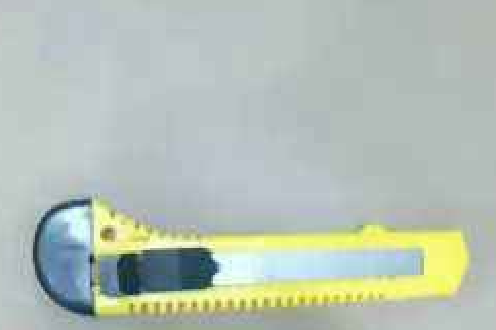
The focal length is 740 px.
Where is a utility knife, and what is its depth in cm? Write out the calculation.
Position in the image: (251, 269)
Edge pixels: (33, 257), (468, 257)
Apparent span = 468 - 33 = 435 px
True span ≈ 15.3 cm
Distance = focal length · true span / apparent span = 740 · 15.3 / 435 = 26.0 cm
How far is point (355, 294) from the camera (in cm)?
25.1
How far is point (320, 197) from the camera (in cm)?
25.6
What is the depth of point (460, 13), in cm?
27.1
